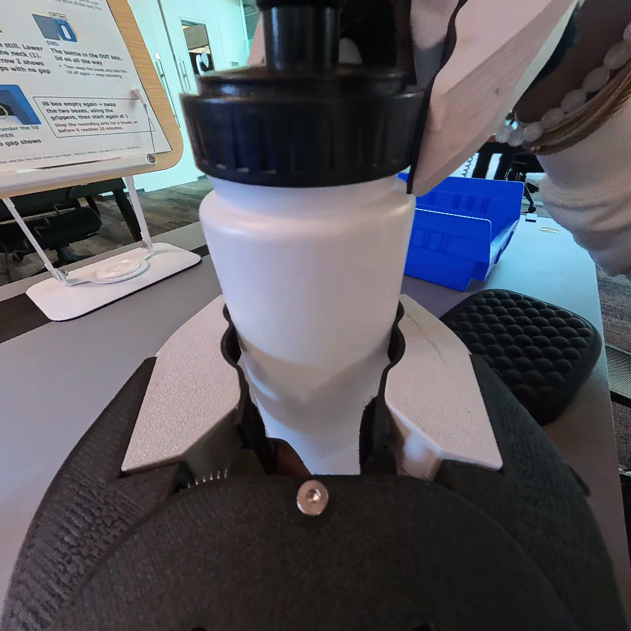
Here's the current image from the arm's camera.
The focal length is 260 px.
> Depth estimate for the point at (189, 61), please. (in cm)
I'd say 392.5 cm.
> Which one is farther, camera-wise: the point at (24, 473) or the point at (177, 27)?
The point at (177, 27) is further away.
> From the point at (501, 184), how far is the point at (232, 127)? (in cm)
About 52.1 cm, straight-line.
> Looking at this photo, is the point at (501, 184) or the point at (390, 563) farther from where the picture was taken?
The point at (501, 184) is more distant.
> Guess how far the point at (232, 127) is from the lens. (in cm)
I'd estimate 5.5 cm.
> Can you estimate how far the point at (390, 563) is from the point at (401, 251)? (in cm)
Somewhere around 7.1 cm.
> Compute the depth of the point at (401, 251) in camera coordinates. (in cm)
Depth: 8.0 cm.
> Not the pixel distance, the real one: how far is the point at (24, 473) from the point at (177, 27)? (in cm)
Straight line: 565.8 cm.
